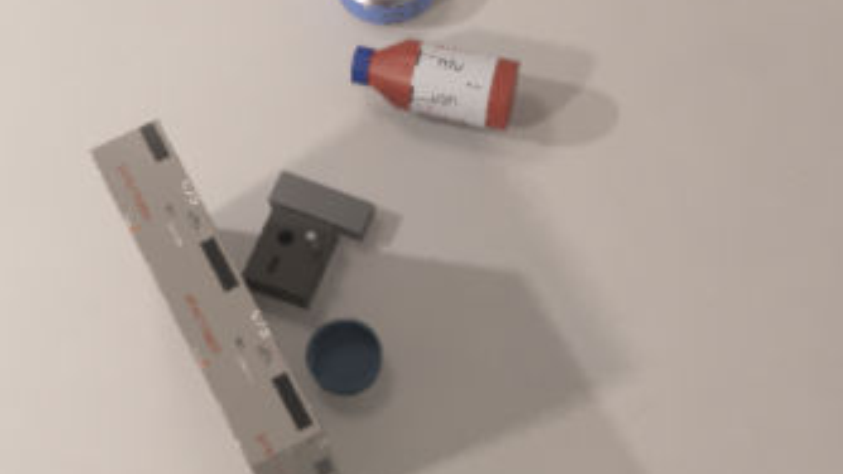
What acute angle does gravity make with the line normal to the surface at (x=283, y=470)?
90°

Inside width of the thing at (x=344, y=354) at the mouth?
5 centimeters

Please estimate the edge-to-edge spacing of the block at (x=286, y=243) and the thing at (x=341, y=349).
2 centimeters

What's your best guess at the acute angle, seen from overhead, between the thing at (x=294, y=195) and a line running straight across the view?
23°

